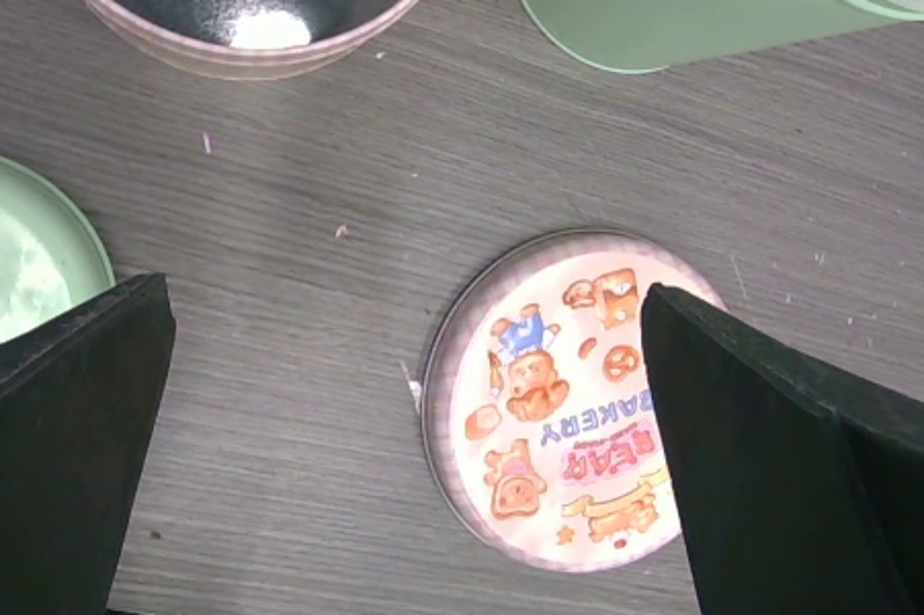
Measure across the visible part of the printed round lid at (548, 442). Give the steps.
Physical span ≈ 12.7 cm
Edges: (527, 562), (587, 233)
Apparent span = √((587 − 527)² + (562 − 233)²) = 334 px
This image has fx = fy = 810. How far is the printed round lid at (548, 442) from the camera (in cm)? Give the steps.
Distance from the camera = focal length × physical span ÷ apparent span = 810 × 12.7 ÷ 334 = 30.8 cm
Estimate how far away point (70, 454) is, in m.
0.105
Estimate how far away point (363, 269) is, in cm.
29.6
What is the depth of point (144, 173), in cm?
27.5
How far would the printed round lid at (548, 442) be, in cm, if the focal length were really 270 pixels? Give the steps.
Distance from the camera = focal length × physical span ÷ apparent span = 270 × 12.7 ÷ 334 = 10.3 cm
